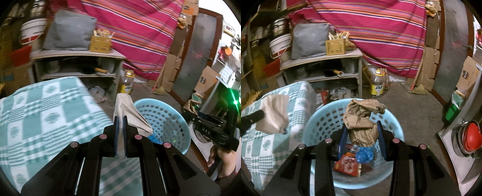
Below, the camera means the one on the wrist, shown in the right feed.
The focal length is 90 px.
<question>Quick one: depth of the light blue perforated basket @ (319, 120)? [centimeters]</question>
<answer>~24.9 centimeters</answer>
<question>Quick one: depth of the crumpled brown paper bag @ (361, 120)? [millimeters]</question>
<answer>~115 millimeters</answer>
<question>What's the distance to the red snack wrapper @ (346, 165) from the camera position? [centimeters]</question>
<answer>~25.9 centimeters</answer>
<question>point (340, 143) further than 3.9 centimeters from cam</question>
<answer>Yes</answer>
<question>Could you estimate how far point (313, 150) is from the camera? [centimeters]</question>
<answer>~6.4 centimeters</answer>
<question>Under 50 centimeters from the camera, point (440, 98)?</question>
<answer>No</answer>
